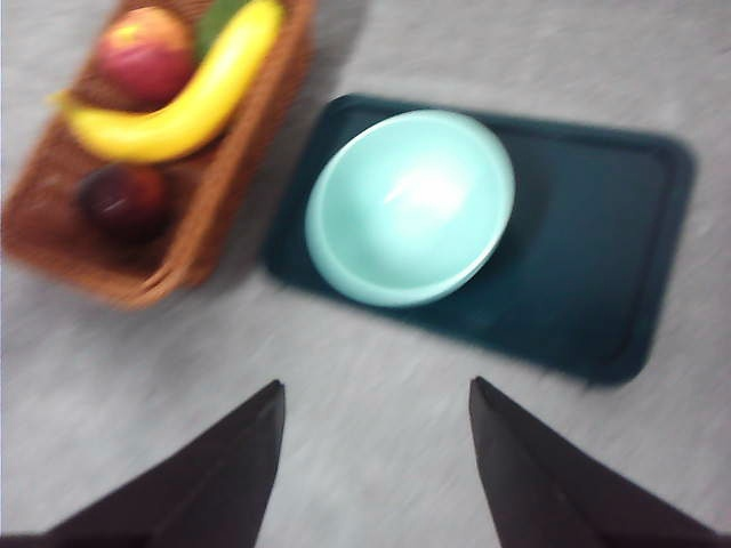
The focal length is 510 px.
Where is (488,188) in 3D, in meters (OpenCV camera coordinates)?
(0.070, -0.051, 0.316)

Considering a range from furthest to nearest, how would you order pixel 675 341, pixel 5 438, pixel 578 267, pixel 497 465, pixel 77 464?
pixel 5 438, pixel 77 464, pixel 578 267, pixel 675 341, pixel 497 465

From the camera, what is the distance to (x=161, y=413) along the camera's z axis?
375mm

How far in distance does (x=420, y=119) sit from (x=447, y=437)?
19.8 cm

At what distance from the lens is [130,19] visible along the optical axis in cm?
41.4

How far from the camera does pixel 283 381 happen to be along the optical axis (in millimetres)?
355

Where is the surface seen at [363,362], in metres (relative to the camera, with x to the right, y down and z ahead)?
(-0.007, 0.060, 0.344)

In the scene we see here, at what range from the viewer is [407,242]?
35.6 cm

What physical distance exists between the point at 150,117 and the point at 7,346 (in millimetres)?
233

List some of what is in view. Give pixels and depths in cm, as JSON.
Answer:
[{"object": "apple", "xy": [145, 51], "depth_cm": 40.6}, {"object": "banana", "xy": [187, 96], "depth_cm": 40.0}, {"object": "plum", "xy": [126, 199], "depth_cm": 37.4}, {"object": "bowl", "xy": [411, 206], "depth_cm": 35.9}]

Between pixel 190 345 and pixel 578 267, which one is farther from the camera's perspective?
pixel 190 345

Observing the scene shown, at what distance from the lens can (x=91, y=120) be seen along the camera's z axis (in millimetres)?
406

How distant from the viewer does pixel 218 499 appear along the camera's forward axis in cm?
8.4

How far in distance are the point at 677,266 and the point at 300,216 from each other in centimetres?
25.5

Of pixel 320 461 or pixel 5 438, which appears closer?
pixel 320 461

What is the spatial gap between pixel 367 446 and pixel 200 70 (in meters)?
0.318

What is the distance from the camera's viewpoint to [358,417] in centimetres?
33.2

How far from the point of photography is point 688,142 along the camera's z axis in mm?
328
